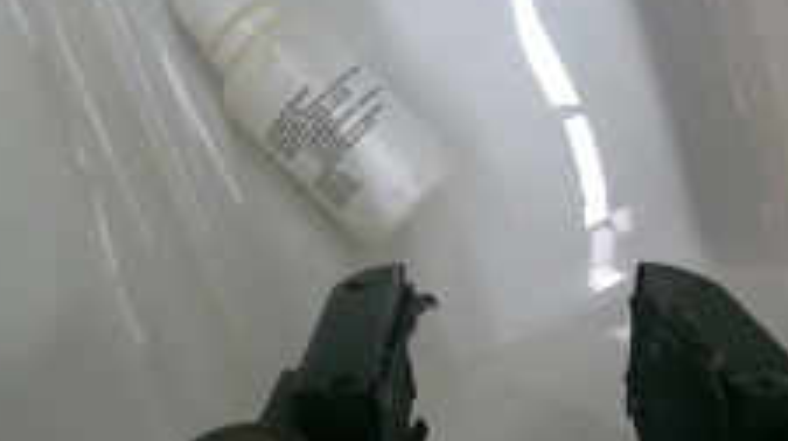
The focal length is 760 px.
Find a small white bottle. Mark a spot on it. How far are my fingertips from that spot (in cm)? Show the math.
Where the fingertips would meet: at (521, 330), depth ≈ 11.2 cm
Small white bottle: at (309, 103), depth ≈ 19.6 cm
Ahead = object depth − fingertip depth = 19.6 − 11.2 = 8.4 cm
Right of the fingertips ≈ -4.8 cm
Down from the fingertips ≈ -5.4 cm
Straight-line distance = √(ahead² + right² + down²) = √(8.4² + (-4.8)² + (-5.4)²) = 11.1 cm
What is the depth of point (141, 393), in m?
0.203
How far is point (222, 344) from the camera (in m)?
0.204
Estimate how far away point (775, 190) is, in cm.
21.3
